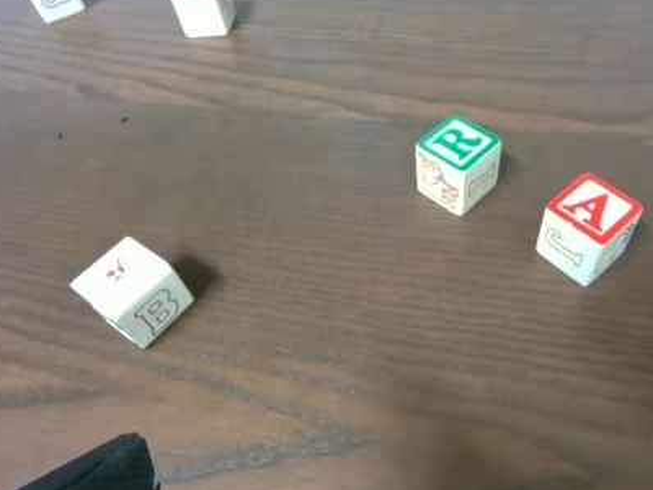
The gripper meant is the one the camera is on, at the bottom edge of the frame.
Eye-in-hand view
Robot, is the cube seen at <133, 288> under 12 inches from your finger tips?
Yes
